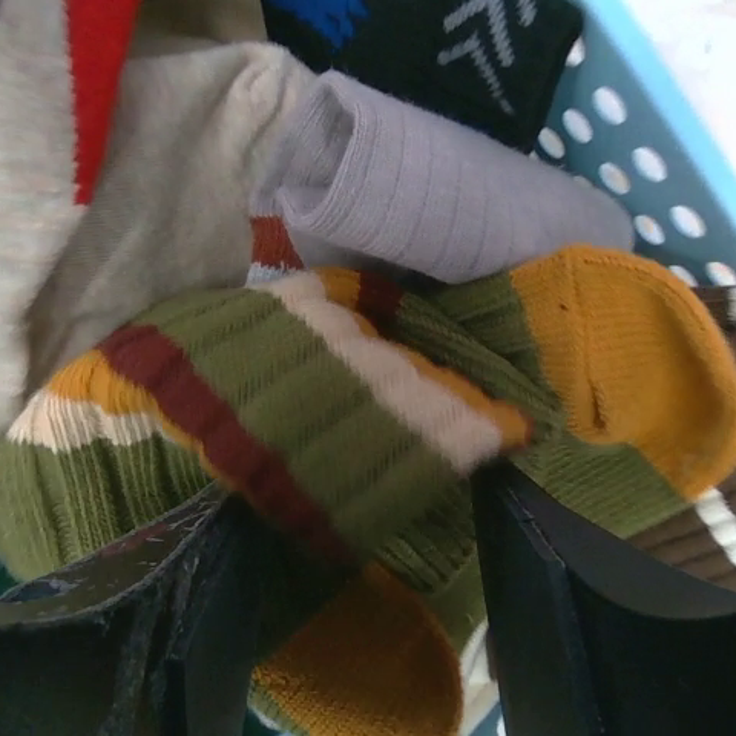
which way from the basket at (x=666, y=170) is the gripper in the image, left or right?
left
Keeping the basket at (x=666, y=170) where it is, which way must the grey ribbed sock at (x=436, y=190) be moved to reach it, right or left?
right
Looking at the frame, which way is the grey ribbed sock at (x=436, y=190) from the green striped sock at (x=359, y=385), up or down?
up
